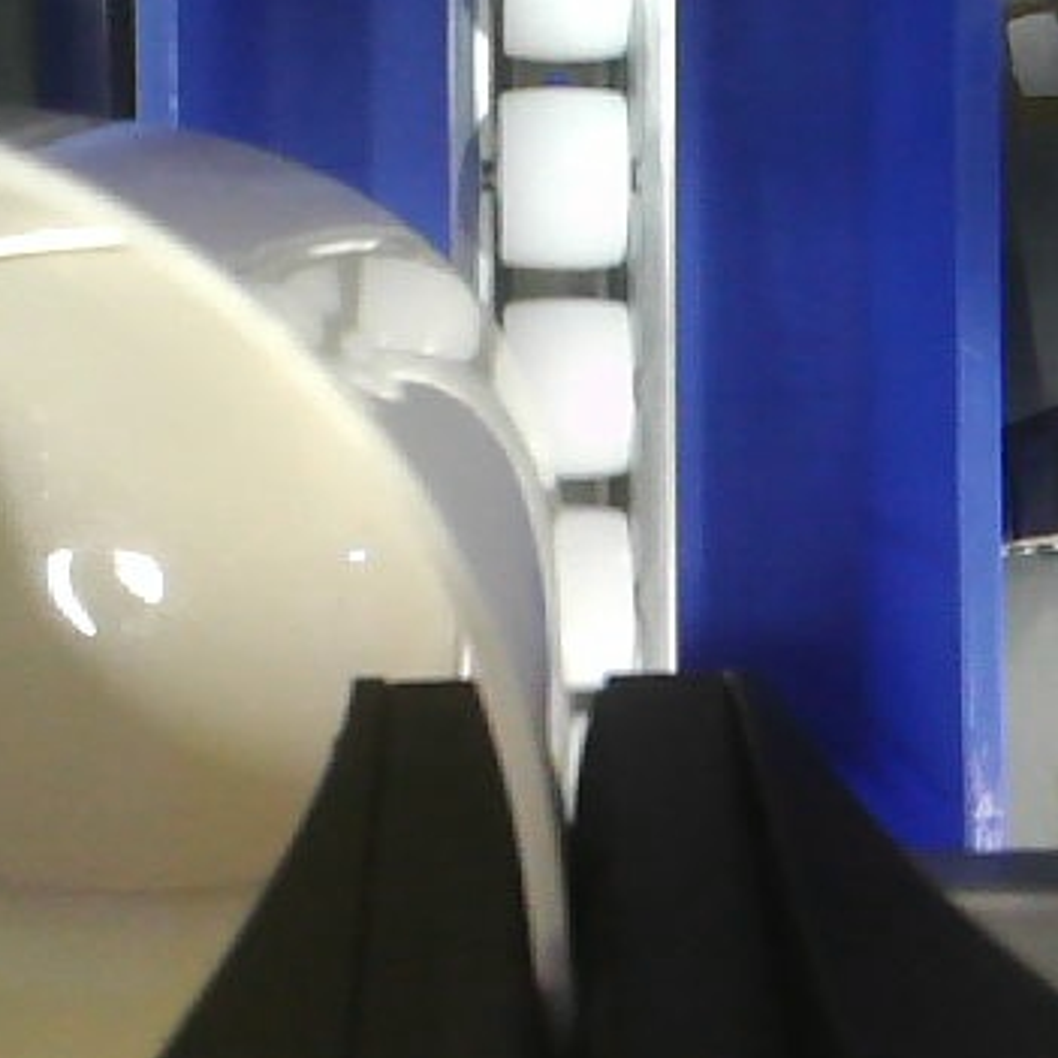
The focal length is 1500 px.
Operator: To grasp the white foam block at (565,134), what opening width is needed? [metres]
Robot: Roughly 0.021 m.
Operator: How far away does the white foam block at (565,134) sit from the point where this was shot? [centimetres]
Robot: Roughly 24.5 cm.
